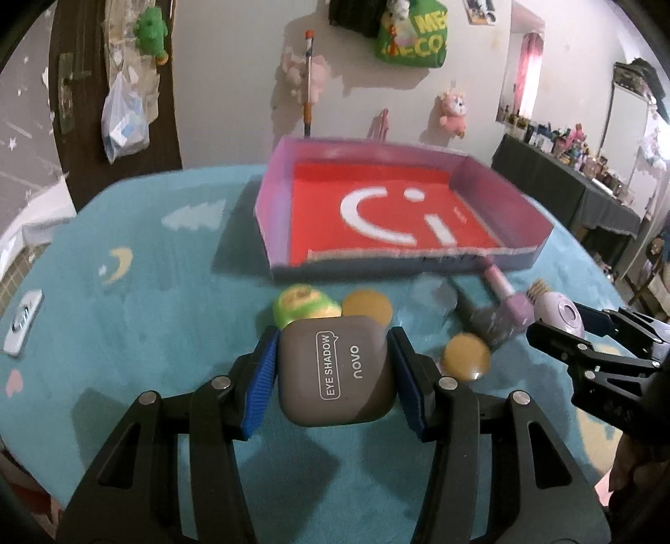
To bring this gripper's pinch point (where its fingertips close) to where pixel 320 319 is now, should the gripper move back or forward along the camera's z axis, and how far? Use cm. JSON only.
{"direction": "back", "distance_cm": 1.9}

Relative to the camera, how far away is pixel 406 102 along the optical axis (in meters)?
1.066

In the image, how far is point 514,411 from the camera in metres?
0.054

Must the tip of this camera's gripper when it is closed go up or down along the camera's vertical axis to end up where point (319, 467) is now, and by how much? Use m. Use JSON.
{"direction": "down", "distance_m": 0.080}

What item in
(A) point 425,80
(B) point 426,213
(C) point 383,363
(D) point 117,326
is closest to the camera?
(C) point 383,363

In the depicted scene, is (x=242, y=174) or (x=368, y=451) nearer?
(x=368, y=451)

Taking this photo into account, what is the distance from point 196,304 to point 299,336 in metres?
0.135

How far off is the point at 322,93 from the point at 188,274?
1.148m

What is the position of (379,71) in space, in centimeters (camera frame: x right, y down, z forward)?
(21.9, -92.4, 95.2)

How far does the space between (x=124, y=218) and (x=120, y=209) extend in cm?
4.4

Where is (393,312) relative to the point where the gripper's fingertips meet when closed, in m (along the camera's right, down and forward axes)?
(0.050, 0.002, 0.075)

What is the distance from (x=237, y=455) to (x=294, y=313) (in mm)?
99

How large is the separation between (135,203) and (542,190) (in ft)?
4.986

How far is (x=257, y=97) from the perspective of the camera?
100.1 centimetres

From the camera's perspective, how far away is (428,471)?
0.111 metres

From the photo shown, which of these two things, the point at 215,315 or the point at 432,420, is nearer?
the point at 432,420

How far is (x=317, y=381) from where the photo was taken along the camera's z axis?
0.306 ft

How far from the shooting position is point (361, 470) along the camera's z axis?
0.376 ft

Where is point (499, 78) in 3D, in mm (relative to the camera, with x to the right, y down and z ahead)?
(938, -1063, 922)

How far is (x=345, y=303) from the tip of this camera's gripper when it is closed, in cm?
6.0

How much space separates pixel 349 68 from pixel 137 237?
1.161 metres

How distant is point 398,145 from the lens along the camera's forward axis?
0.358 metres

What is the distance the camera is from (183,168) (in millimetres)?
1186

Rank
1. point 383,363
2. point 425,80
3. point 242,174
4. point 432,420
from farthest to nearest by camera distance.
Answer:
point 425,80 → point 242,174 → point 383,363 → point 432,420

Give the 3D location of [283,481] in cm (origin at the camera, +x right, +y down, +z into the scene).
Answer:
(-2.8, 12.1, 10.7)

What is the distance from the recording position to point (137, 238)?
0.258m

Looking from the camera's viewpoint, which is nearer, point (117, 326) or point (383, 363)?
point (383, 363)
